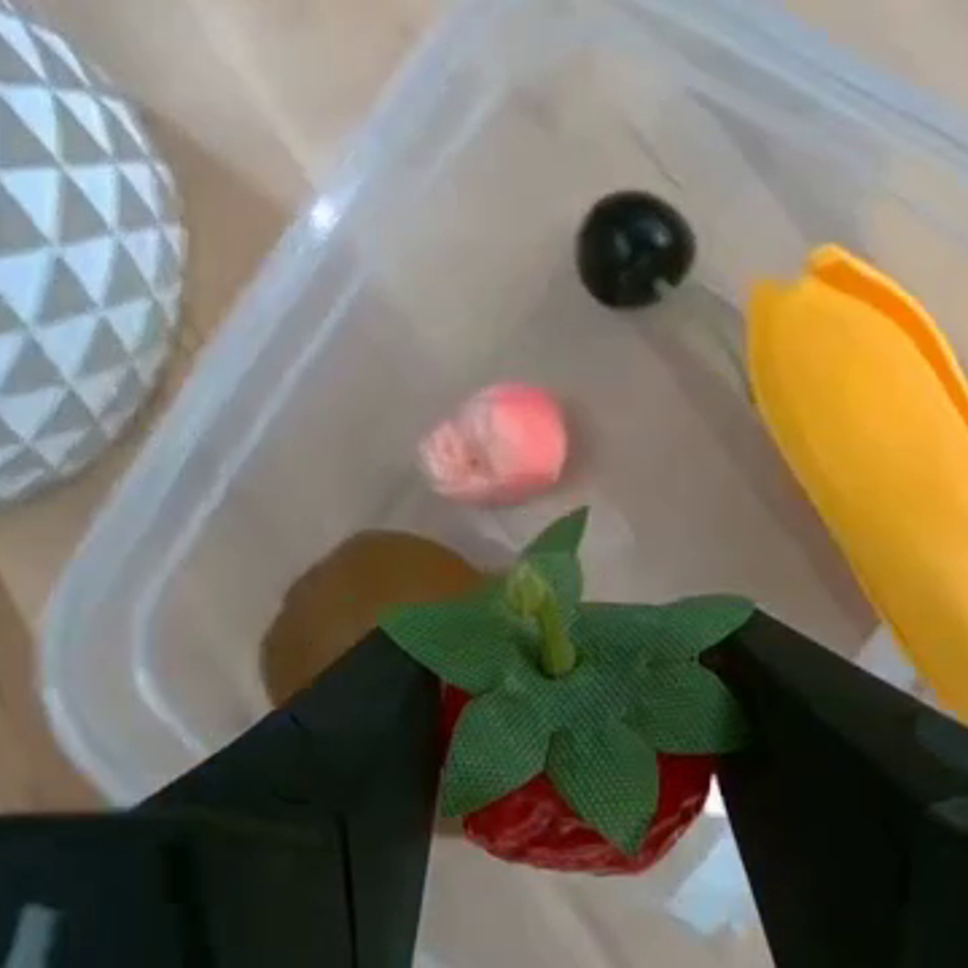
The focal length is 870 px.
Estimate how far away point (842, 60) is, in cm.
19.2
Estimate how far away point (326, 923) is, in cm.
5.6
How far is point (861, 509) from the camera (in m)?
0.157
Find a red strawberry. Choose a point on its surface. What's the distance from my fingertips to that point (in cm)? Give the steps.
Where the fingertips would meet: at (584, 635), depth ~ 10.9 cm
Red strawberry: at (571, 767), depth ~ 8.4 cm
Forward = object depth - fingertip depth = 8.4 - 10.9 = -2.5 cm
Right of the fingertips ~ -0.4 cm
Down from the fingertips ~ 0.9 cm
Total distance = sqrt(forward**2 + right**2 + down**2) = sqrt((-2.5)**2 + (-0.4)**2 + 0.9**2) = 2.7 cm
